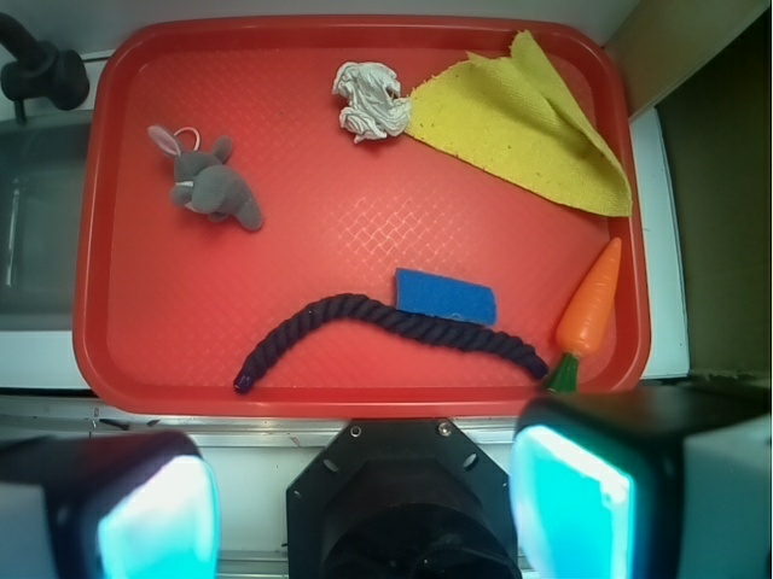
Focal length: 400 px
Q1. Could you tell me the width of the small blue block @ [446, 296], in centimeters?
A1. ~3 cm.

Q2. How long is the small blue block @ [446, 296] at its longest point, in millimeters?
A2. ~71 mm.

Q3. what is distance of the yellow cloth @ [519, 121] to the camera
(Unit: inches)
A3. ~12 in.

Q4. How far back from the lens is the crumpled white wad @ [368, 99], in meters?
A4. ~0.28 m.

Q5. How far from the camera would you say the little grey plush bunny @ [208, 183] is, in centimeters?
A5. ~25 cm.

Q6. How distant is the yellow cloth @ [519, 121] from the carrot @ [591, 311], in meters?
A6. ~0.15 m.

